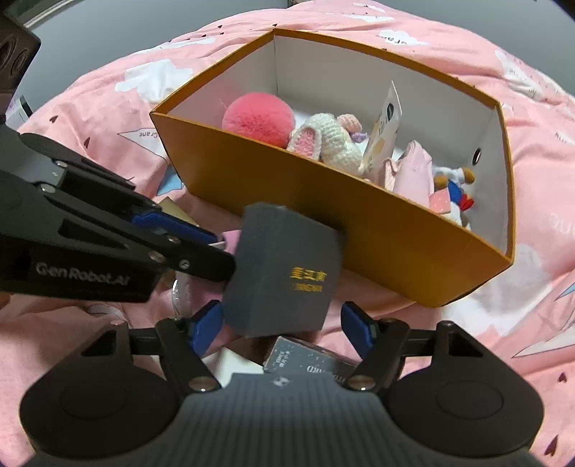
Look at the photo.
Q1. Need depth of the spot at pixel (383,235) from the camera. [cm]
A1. 17.0 cm

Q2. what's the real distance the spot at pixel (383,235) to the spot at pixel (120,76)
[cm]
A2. 42.8 cm

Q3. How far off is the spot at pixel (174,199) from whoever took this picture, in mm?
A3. 287 mm

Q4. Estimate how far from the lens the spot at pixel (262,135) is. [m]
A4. 0.251 m

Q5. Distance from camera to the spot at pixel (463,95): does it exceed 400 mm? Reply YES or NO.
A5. NO

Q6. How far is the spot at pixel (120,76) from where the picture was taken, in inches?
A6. 11.9 in

